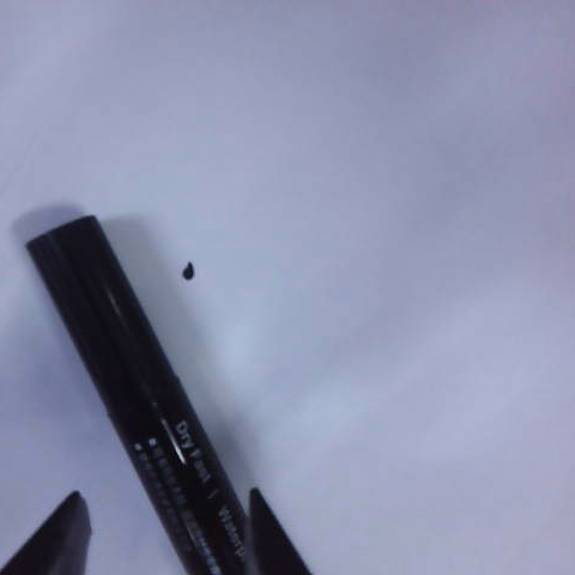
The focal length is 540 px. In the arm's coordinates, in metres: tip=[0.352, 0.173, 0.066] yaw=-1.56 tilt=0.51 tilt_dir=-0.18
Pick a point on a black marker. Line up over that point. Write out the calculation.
Black marker: at (150, 412)
Going straight down, the gripper lands at: (171, 467)
Gap right in the image ~ -0.004 m
Gap up in the image ~ 0.011 m
Image right, in the arm's axes = (cos(yaw), sin(yaw)) = (cos(-1.56), sin(-1.56)) = (0.011, -1.000)
Image up, in the arm's axes = (-sin(yaw), cos(yaw)) = (1.000, 0.011)
Move = gap right * image right + gap up * image up = -0.004 * (0.011, -1.000) + 0.011 * (1.000, 0.011) = (0.011, 0.004) m
New position = tip + move = (0.352, 0.173) + (0.011, 0.004) = (0.363, 0.177) m
Distance to move = sqrt(0.011**2 + 0.004**2) = 0.012 m
Lined up to begin with (within 0.02 m)? 0.012 < 0.02, so yes
